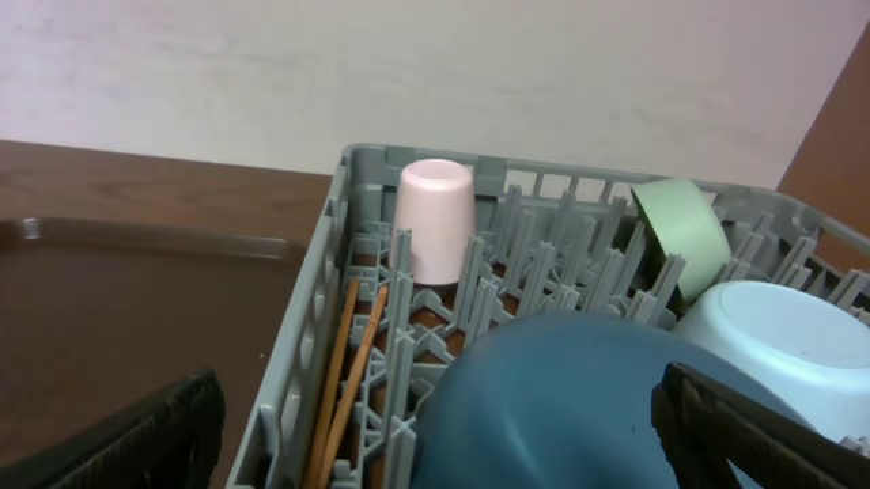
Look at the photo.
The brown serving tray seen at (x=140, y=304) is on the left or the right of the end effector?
Left for the brown serving tray seen at (x=140, y=304).
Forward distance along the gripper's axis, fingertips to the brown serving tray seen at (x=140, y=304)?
Approx. 0.218 m.
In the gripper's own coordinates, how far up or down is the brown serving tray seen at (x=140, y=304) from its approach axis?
It's 0.116 m down in the gripper's frame.
